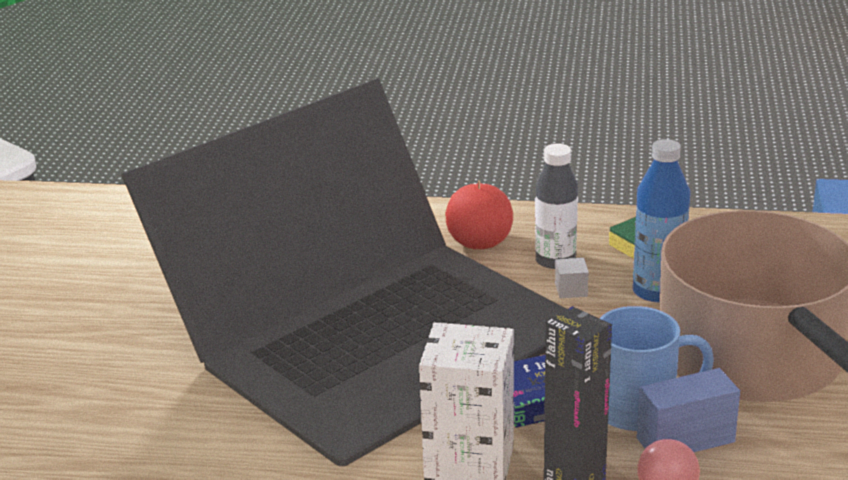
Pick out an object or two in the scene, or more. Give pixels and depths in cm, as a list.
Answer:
- box [467,402]: 126.3 cm
- mug [643,363]: 134.3 cm

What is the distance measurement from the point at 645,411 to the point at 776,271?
1.012ft

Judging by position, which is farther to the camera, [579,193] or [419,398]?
[579,193]

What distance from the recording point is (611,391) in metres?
1.373

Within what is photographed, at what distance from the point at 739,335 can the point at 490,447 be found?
0.943ft

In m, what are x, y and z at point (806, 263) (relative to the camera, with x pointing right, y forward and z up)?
(0.418, 1.525, -0.026)

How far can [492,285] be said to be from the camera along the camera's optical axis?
63.30 inches

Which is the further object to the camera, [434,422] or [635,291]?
[635,291]

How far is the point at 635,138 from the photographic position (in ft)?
11.517

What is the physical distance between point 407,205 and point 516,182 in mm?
1672

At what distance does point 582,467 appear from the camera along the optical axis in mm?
1253

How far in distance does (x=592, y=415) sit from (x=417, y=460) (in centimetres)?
20.4

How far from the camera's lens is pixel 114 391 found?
1.470 meters

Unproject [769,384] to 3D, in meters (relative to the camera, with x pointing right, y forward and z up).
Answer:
(0.348, 1.406, -0.146)

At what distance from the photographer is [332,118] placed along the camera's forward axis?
1.631 meters

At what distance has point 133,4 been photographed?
4.485 metres

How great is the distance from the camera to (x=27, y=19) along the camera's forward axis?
4396 mm

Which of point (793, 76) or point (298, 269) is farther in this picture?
point (793, 76)
